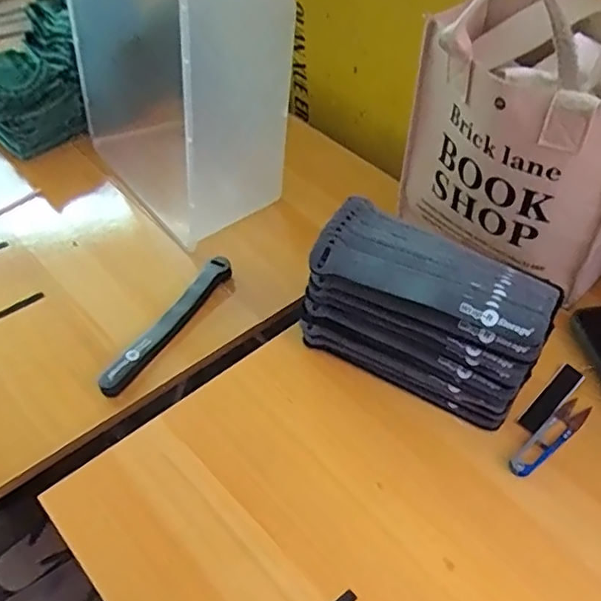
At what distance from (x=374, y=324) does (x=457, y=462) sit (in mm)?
140

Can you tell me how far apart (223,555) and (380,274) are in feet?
0.886

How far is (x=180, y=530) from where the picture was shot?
1.544 ft

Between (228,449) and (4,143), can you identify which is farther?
(4,143)

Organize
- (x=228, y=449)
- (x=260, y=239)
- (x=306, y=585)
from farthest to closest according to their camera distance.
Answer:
1. (x=260, y=239)
2. (x=228, y=449)
3. (x=306, y=585)

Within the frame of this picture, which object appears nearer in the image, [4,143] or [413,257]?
[413,257]

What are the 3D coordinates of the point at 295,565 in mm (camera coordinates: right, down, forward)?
(-4, 222, 455)

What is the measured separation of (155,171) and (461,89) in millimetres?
553

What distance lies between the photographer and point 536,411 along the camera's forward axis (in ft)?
1.560

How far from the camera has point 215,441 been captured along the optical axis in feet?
1.628

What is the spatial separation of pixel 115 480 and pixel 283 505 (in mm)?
142

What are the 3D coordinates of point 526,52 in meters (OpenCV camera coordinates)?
(0.207, -0.225, 0.515)

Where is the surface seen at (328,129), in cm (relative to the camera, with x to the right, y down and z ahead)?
(5.0, -28.2, 96.5)

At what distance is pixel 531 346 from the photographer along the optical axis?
1.354 ft

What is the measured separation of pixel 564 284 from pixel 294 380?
283mm

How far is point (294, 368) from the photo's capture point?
1.730 ft

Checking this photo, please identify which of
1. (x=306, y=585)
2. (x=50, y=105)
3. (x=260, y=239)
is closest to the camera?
(x=306, y=585)

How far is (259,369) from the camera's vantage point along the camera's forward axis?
1.724 feet

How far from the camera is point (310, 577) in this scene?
44.9 cm

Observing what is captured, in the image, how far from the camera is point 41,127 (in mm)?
863

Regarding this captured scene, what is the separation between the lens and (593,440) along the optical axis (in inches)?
18.10

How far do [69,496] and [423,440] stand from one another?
298 millimetres

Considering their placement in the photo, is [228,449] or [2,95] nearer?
[228,449]
